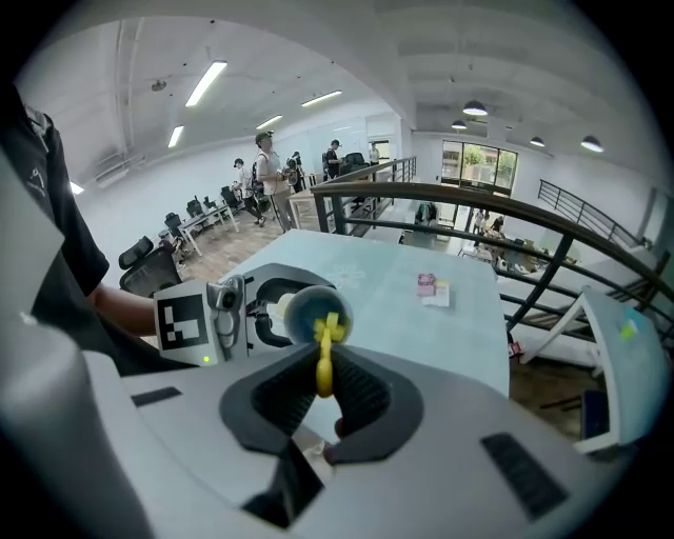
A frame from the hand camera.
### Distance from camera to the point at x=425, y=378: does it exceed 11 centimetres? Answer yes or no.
no

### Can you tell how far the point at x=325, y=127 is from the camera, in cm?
Somewhere near 396.9 centimetres.

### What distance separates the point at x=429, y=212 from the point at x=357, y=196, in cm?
Close to 623.3 centimetres.

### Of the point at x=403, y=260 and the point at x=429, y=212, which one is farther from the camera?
The point at x=429, y=212, it's more distant.

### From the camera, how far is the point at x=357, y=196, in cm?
87.4 centimetres or so.

